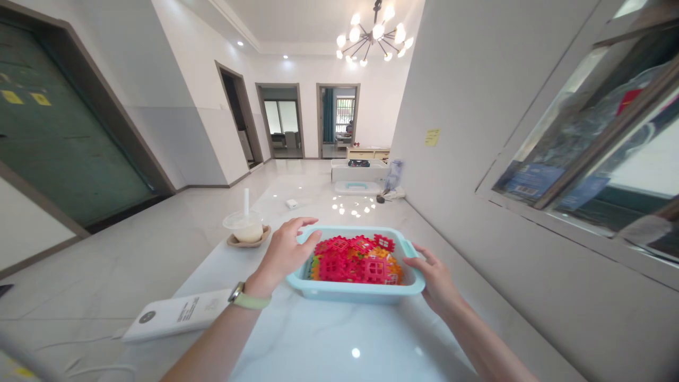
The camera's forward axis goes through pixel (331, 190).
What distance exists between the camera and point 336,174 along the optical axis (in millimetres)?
1047

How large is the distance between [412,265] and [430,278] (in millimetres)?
33

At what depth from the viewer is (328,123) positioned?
6852 millimetres

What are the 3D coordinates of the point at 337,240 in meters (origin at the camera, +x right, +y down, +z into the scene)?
(0.015, 0.160, 0.395)

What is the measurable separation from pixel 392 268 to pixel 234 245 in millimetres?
427

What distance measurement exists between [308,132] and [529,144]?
4327 mm

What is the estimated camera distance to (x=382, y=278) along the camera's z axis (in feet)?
0.983

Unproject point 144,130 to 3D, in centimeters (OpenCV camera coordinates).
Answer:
(-212.5, -89.8, 186.2)

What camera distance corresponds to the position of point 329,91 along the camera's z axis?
5.744 metres

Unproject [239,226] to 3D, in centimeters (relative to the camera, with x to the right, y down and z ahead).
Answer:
(-26.0, 13.7, 46.5)

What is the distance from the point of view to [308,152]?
454.8 cm

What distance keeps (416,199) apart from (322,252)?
1.729 feet

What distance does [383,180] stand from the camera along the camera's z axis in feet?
3.310

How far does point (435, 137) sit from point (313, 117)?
12.047 feet

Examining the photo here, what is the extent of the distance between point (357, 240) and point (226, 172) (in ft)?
8.789

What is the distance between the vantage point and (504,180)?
1.246 ft

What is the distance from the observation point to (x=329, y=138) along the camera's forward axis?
7502mm

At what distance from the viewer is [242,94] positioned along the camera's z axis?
297.3 centimetres
